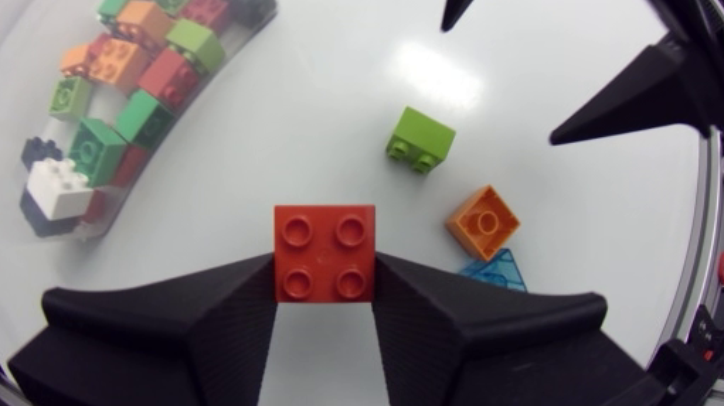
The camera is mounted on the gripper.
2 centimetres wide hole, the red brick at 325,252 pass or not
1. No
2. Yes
1.

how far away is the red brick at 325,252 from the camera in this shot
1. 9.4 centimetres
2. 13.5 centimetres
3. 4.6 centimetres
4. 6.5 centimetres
1.

